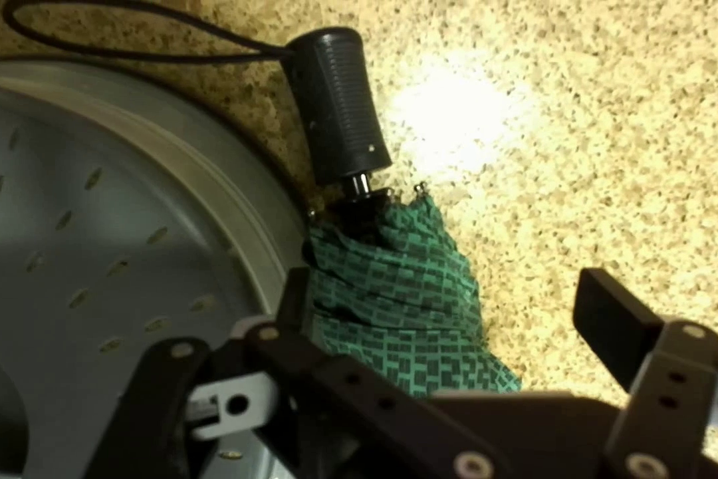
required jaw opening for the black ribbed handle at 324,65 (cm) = 2.9
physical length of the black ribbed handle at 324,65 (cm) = 5.5
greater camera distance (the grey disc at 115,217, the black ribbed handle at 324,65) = black ribbed handle
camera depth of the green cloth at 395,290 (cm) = 18.6
